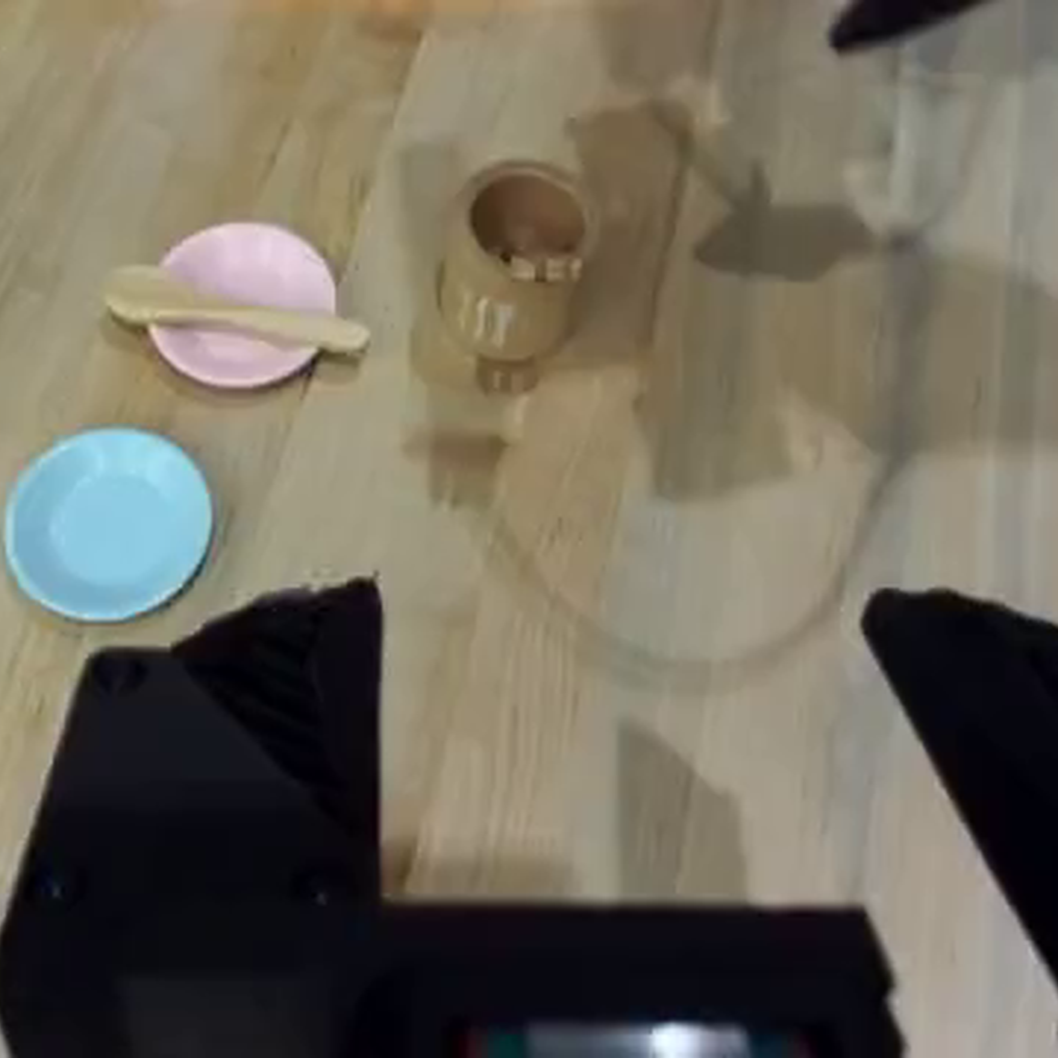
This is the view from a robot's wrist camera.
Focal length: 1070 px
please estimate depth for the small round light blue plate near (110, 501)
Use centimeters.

It's about 42.0 cm away.

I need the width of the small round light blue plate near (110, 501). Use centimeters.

That'd be about 7.7 cm.

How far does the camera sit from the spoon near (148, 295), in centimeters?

The spoon near (148, 295) sits about 43.9 cm away.

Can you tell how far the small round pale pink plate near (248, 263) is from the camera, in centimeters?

The small round pale pink plate near (248, 263) sits about 45.7 cm away.

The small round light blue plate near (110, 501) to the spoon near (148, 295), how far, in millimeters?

~88 mm

